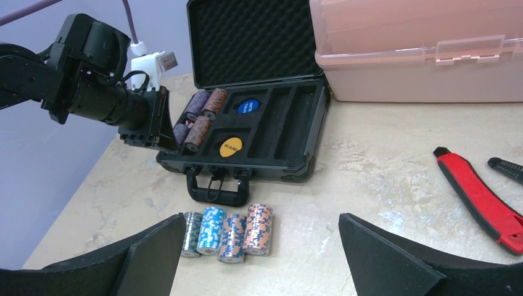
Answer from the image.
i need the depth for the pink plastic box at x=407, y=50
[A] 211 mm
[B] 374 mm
B
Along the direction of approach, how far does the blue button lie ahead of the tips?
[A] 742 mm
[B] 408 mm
B
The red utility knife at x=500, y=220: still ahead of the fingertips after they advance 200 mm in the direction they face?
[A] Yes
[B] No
B
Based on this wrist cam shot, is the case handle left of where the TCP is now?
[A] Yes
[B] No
A
